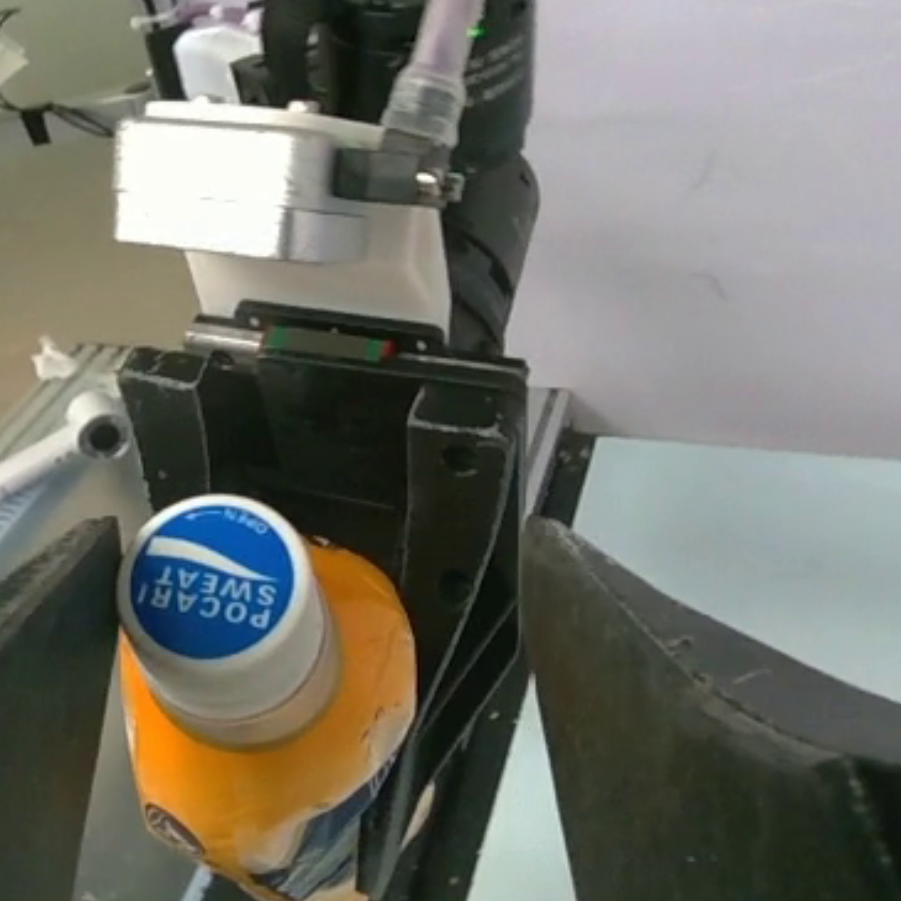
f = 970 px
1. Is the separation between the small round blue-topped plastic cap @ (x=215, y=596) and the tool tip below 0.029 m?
yes
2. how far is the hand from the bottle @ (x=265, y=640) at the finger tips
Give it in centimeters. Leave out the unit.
1.8
